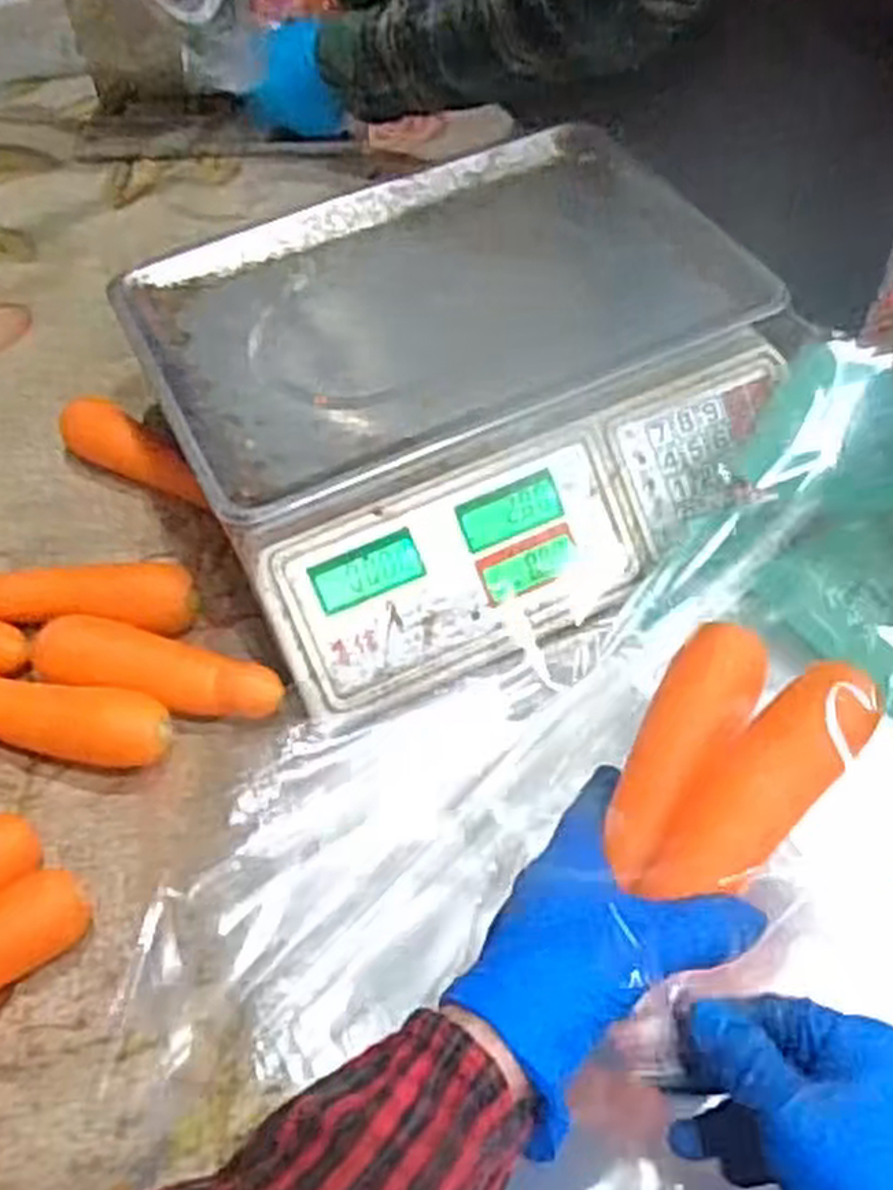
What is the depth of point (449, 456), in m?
0.607
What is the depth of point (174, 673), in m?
0.579
